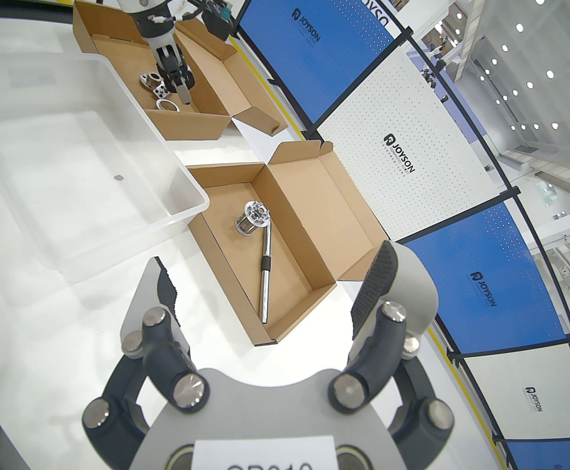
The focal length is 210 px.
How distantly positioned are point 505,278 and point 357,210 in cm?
192.8

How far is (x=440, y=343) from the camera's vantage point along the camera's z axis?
2098 mm

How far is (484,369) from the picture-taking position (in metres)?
1.816

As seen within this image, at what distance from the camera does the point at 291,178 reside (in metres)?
0.490

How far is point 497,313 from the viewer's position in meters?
1.665

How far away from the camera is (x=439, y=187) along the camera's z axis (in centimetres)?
170.7

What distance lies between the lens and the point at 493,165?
1576mm

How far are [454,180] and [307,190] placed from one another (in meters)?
1.767

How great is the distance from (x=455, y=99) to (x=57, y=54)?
2.253 meters

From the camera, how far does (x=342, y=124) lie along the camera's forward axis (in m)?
1.928

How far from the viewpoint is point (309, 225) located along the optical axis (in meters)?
0.463

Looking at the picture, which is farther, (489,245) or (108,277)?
(489,245)

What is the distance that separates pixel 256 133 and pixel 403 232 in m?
1.875

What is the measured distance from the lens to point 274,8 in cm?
173.4

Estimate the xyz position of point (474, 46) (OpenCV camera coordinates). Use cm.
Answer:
(370.0, -353.8, 353.9)

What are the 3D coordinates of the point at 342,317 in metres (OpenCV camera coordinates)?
(0.147, 0.201, 0.500)

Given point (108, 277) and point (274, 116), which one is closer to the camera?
point (108, 277)

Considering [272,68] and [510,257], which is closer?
[510,257]

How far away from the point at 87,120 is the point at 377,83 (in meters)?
2.013

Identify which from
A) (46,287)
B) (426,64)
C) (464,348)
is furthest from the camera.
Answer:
(464,348)

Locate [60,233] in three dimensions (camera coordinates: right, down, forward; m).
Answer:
(-0.280, 0.002, 0.260)

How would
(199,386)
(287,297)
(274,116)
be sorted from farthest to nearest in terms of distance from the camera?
(274,116) → (287,297) → (199,386)

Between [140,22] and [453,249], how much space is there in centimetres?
229.6
